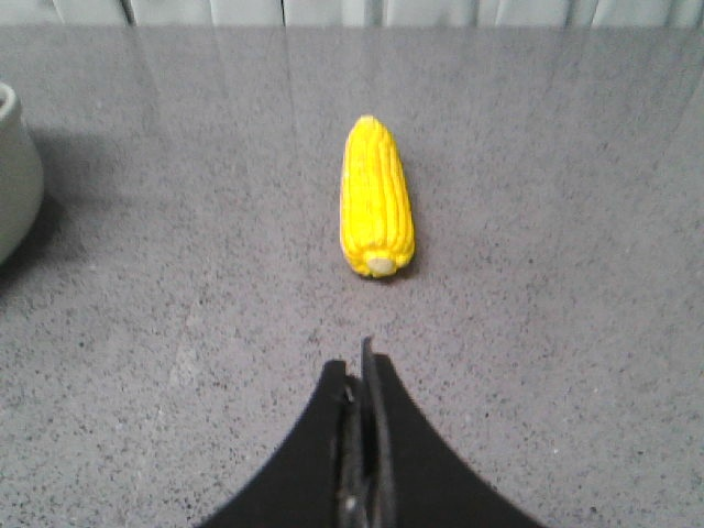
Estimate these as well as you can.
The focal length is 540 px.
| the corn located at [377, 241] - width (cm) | 4.9 |
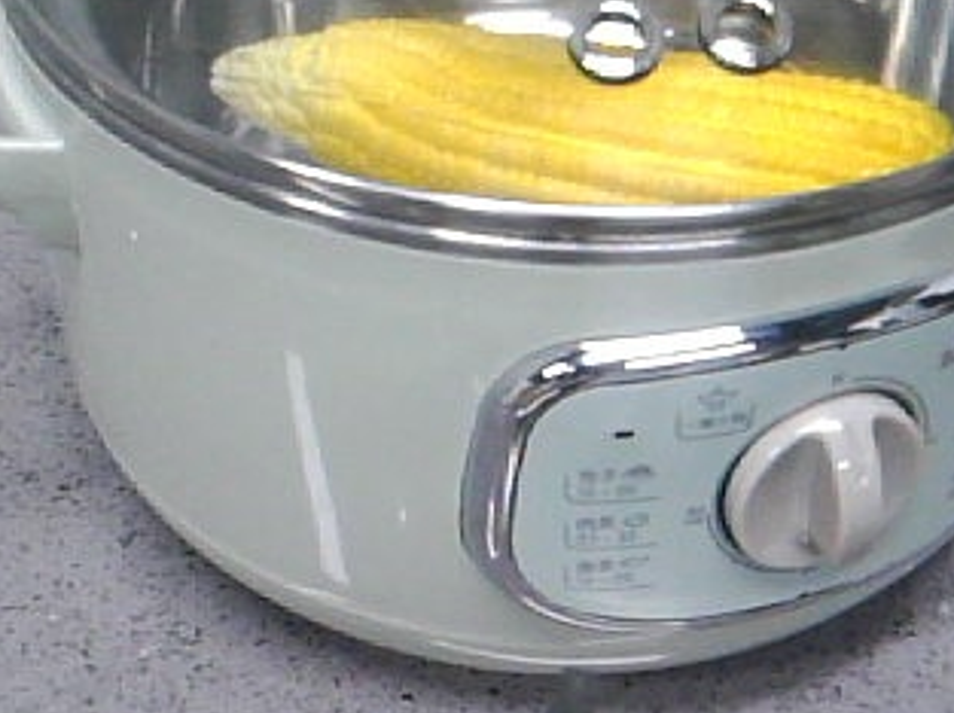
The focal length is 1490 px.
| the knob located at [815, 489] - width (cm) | 3.8 |
